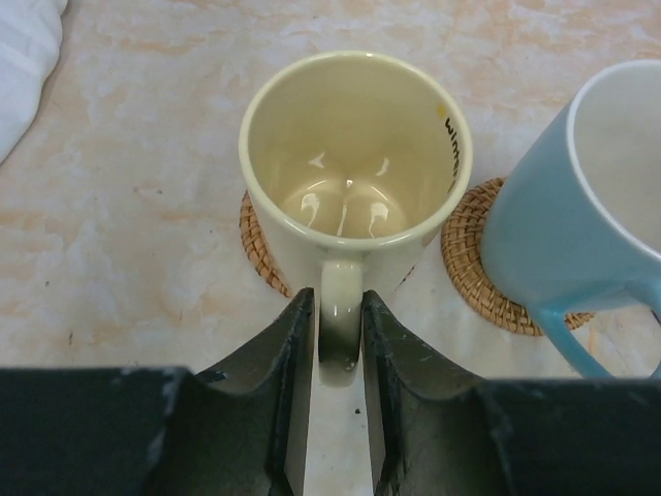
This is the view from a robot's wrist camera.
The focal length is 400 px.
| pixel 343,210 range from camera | 18.9 centimetres |
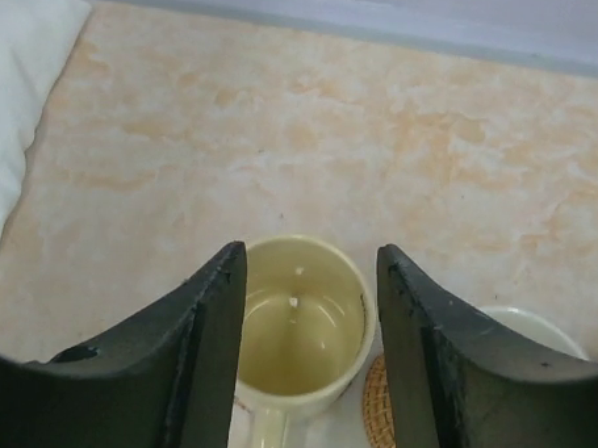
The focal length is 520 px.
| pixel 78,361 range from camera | 6.9 centimetres |
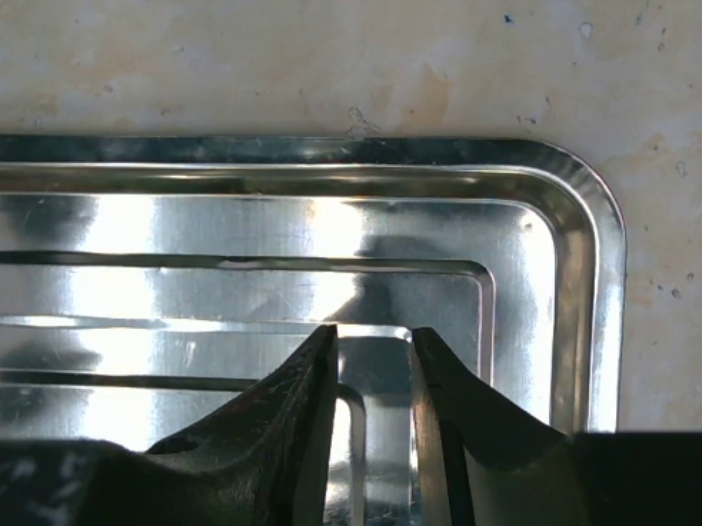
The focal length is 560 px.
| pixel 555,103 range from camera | 18.4 centimetres |
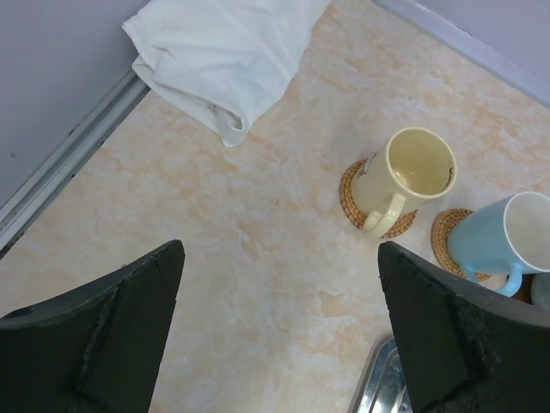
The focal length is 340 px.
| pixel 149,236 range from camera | 36.7 centimetres |
